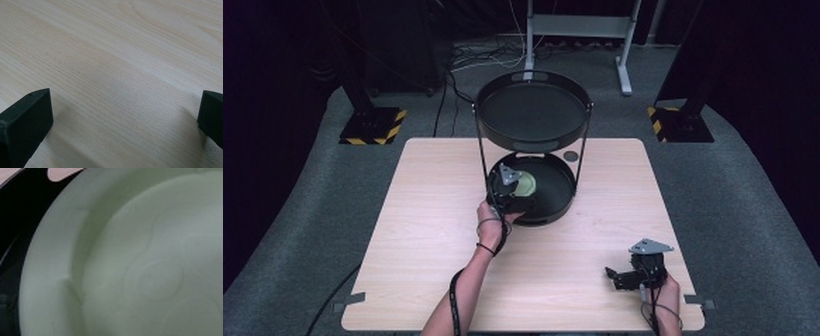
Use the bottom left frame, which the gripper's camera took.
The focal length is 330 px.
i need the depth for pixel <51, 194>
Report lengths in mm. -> Approximately 280 millimetres.
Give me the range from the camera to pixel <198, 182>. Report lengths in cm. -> Maybe 8.7 centimetres.
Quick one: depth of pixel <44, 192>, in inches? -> 10.8 inches or so.
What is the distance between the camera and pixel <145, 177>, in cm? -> Maybe 8.6 centimetres.
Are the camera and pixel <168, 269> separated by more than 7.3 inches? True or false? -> False
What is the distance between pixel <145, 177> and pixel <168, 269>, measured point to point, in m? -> About 0.026 metres, straight-line.
